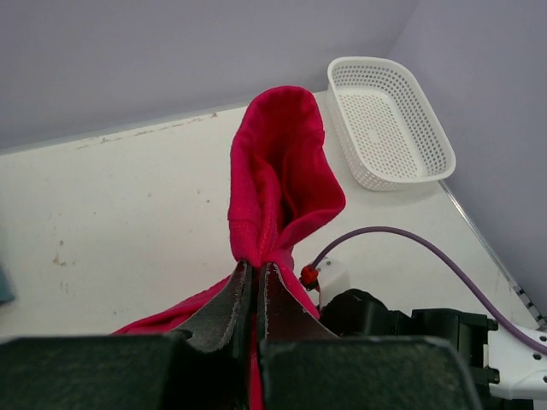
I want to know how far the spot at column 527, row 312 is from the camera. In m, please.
0.694m

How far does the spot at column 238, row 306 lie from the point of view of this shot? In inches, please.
3.6in

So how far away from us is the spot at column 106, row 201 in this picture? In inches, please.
23.6in

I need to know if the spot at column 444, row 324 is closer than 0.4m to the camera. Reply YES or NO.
YES

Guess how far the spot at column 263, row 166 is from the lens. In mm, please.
161mm

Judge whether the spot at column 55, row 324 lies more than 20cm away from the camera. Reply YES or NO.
YES

